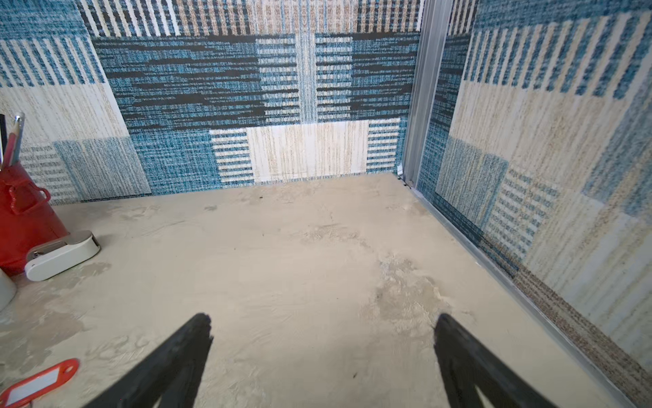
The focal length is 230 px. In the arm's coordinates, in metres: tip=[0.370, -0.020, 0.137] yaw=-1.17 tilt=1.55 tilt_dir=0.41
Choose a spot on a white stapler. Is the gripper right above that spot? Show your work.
White stapler: at (61, 254)
Spot straight below the gripper: below the picture
Error right in the picture ≈ -0.324 m
Error up in the picture ≈ 0.165 m
Picture right, in the arm's axes = (cos(yaw), sin(yaw)) = (cos(-1.17), sin(-1.17)) = (0.390, -0.921)
Picture up, in the arm's axes = (-sin(yaw), cos(yaw)) = (0.921, 0.390)
Move = error right * picture right + error up * picture up = -0.324 * (0.390, -0.921) + 0.165 * (0.921, 0.390) = (0.026, 0.363) m
Target = tip + move = (0.370, -0.020) + (0.026, 0.363) = (0.396, 0.343) m
Distance to move = sqrt(0.026^2 + 0.363^2) = 0.364 m
Lined up (within 0.02 m)? 0.364 >= 0.02, so no
